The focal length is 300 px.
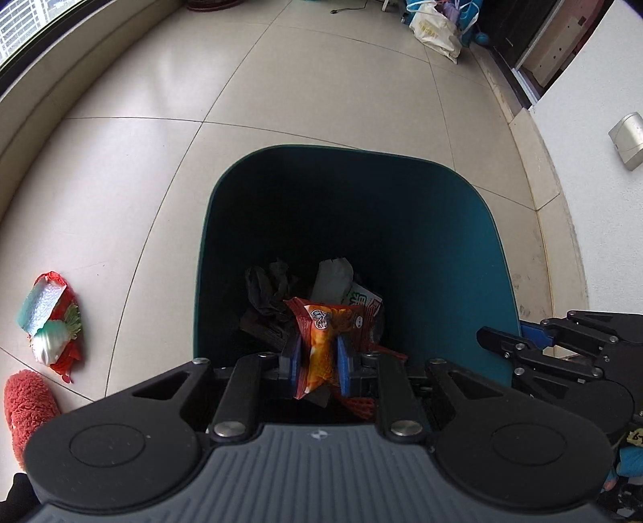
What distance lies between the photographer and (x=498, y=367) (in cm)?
19.6

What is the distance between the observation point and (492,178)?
0.66 meters

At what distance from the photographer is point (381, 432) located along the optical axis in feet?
0.20

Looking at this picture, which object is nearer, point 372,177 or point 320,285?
point 372,177

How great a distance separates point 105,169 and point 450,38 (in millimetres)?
1229

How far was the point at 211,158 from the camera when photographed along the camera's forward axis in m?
0.53

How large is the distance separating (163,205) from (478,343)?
517 millimetres

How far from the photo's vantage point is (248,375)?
0.09 m

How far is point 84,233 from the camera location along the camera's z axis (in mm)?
434

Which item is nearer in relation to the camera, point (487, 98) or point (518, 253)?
point (518, 253)

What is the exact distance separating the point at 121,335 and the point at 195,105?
0.54 metres

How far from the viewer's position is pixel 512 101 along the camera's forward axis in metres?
0.80

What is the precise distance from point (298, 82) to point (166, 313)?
0.64m

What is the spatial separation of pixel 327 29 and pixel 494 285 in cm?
108.2

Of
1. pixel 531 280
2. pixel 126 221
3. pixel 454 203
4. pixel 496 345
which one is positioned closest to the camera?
pixel 496 345

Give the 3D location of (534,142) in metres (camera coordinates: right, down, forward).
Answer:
(0.633, -0.368, 0.655)

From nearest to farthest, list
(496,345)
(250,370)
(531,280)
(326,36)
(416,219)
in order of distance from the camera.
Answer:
(250,370) < (496,345) < (416,219) < (531,280) < (326,36)

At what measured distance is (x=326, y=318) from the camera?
13.1 centimetres

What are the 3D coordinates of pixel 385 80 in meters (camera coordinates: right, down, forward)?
(0.198, -0.554, 0.747)

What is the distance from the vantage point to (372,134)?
63.9cm

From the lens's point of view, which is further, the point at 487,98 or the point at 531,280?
the point at 487,98

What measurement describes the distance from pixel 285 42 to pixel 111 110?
57.4cm

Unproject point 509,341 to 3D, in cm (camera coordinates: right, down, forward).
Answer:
(14.0, 5.4, 18.2)
